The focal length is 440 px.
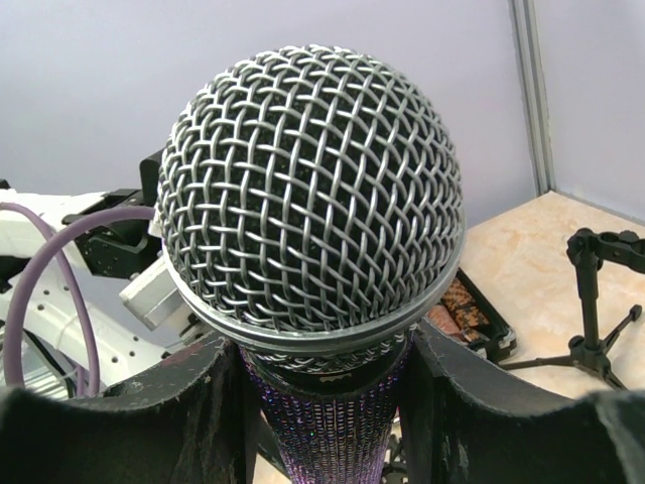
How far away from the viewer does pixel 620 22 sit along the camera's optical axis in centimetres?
61.1

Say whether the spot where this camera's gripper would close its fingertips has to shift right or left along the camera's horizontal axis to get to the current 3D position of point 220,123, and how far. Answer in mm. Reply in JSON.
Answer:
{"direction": "left", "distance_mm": 20}

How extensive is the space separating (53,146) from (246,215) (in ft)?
2.493

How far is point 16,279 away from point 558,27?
88.1 centimetres

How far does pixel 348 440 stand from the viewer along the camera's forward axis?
0.370 ft

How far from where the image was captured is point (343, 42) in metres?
0.737

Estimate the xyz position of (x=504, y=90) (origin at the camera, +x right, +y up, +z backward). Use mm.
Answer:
(356, 296, -833)

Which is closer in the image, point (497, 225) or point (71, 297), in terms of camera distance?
point (71, 297)

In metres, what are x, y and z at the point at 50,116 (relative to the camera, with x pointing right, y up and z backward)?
(-0.412, 0.191, -0.679)

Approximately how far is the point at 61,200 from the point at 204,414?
430 mm

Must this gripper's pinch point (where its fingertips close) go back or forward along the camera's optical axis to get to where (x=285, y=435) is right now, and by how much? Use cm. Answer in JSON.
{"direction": "back", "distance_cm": 3.3}

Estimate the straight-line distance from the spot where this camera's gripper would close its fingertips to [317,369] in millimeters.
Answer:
62

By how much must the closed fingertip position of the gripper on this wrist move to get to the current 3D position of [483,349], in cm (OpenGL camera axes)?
(19.7, -11.2, -38.3)

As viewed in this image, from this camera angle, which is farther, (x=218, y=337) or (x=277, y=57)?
(x=218, y=337)

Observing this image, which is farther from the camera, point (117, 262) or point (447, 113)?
point (447, 113)

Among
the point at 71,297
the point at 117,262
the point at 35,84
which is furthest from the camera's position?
the point at 35,84

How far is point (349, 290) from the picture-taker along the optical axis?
0.233 feet

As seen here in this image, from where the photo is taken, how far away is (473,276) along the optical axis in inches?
28.52

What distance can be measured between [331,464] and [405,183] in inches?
3.60

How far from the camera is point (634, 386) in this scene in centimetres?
45.6

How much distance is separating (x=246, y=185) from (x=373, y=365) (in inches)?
1.96

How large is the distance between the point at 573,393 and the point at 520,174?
1.819 feet

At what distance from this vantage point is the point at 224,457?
87mm

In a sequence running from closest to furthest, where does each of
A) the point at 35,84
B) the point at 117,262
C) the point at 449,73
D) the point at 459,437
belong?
1. the point at 459,437
2. the point at 117,262
3. the point at 35,84
4. the point at 449,73

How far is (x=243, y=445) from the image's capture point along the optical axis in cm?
10.4

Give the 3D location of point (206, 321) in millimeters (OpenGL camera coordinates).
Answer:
(-21, -14, -79)

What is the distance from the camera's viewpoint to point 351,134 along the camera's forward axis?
0.221 feet
